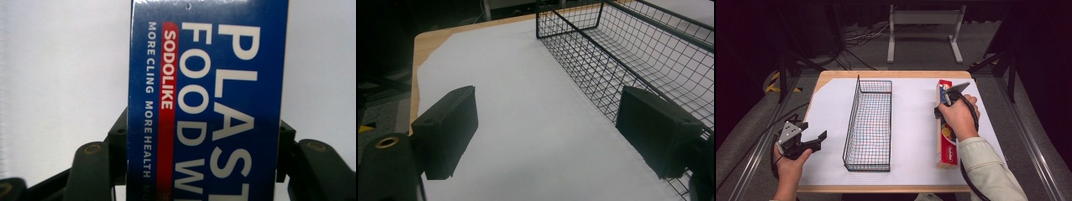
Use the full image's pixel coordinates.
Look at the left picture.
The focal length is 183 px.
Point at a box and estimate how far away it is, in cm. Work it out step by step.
Location: (207, 100)
Opposite edges: (129, 99), (281, 101)
Size in pixels = sqrt((281 - 129)^2 + (101 - 99)^2) = 152 px
Real size: about 5.4 cm
Depth = focal length * real size / size in pixels = 183 * 5.4 / 152 = 6.5 cm
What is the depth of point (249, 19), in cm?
6.3
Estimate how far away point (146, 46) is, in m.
0.06
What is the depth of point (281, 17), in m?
0.06
